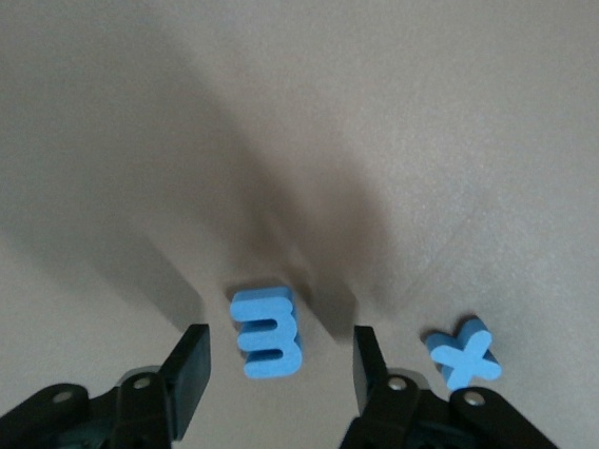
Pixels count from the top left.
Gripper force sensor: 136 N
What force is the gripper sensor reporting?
The gripper force sensor reports 136 N.
What's the depth of the blue m-shaped letter located at (266, 333) in this frame?
approximately 0.157 meters
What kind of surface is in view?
A plain, light greyish-beige surface
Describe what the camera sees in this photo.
Two blue letter-shaped pieces, one like an m turned on its side and one like an x, lie on a plain greyish-beige surface. Two black gripper fingers reach in from the bottom edge, with the m-shaped piece between them and the x-shaped piece off to the right. Soft dark shadows stretch across the surface above them.
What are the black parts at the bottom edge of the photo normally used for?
Gripping and picking up objects
the blue m-shaped letter located at (266, 333) how wide
approximately 0.023 meters
